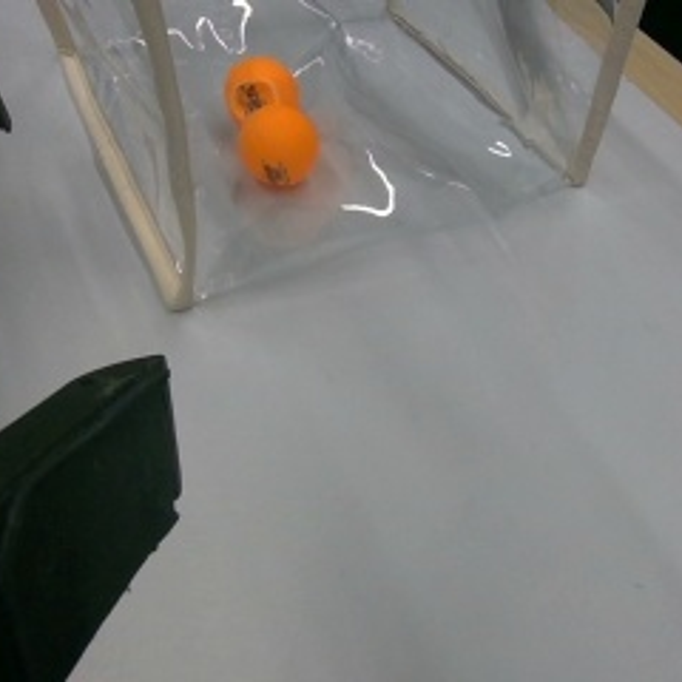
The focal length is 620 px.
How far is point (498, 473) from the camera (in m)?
0.25
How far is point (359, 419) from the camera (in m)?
0.26
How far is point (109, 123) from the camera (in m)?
0.33
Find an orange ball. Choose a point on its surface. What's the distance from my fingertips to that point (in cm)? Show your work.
Where the fingertips would meet: at (471, 376), depth ~ 11.2 cm
Orange ball: at (262, 83), depth ~ 32.5 cm
Ahead = object depth - fingertip depth = 32.5 - 11.2 = 21.3 cm
Right of the fingertips ~ -9.3 cm
Down from the fingertips ~ -14.2 cm
Distance = sqrt(ahead**2 + right**2 + down**2) = sqrt(21.3**2 + (-9.3)**2 + (-14.2)**2) = 27.2 cm
